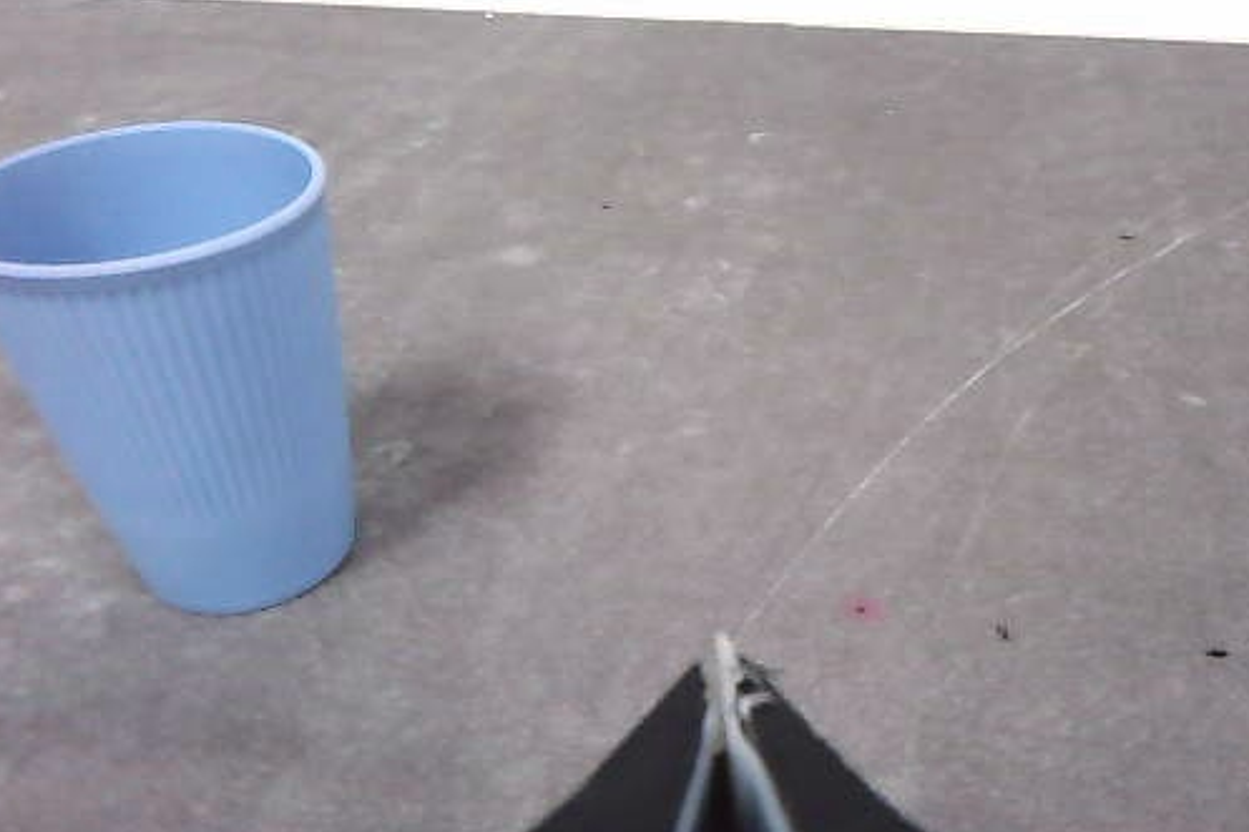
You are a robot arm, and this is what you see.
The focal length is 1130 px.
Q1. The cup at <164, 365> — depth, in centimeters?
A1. 24 cm.

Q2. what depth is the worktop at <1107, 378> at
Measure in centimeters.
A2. Around 38 cm.

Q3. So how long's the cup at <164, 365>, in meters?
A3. Approximately 0.12 m.

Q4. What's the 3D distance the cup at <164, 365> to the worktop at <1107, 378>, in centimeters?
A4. About 28 cm.

